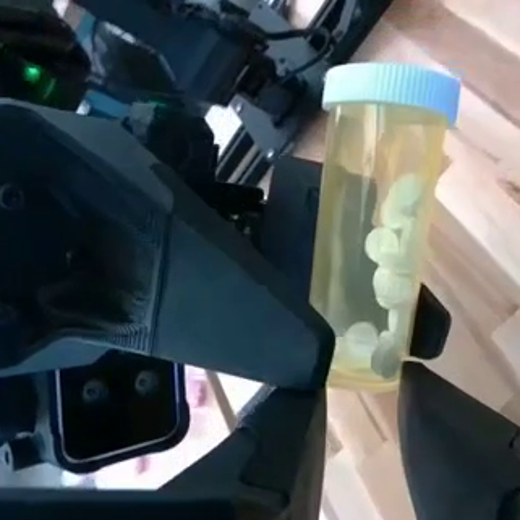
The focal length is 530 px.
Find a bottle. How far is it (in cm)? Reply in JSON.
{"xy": [389, 99], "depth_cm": 9.3}
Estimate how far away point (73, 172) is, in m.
0.106
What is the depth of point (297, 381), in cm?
9.9
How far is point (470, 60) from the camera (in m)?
0.477
